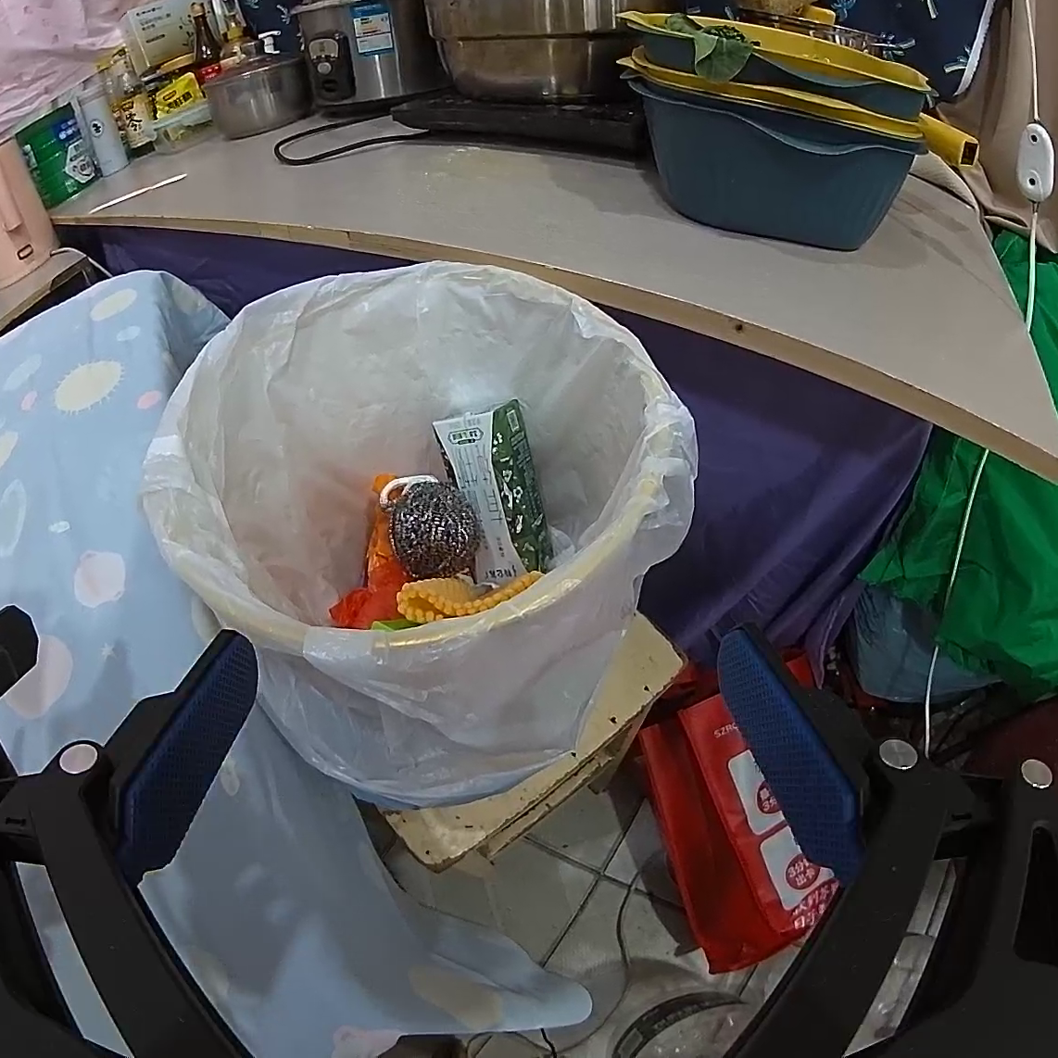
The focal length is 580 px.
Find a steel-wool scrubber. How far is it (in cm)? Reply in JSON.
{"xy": [435, 535], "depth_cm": 34.5}
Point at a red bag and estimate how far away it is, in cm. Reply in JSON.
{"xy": [750, 809], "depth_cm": 52.7}
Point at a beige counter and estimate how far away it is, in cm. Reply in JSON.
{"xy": [579, 253], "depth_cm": 33.1}
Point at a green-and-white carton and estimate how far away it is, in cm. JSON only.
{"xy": [500, 489], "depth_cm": 36.3}
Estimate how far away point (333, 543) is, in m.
0.403
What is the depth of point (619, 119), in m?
0.418
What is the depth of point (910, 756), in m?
0.060
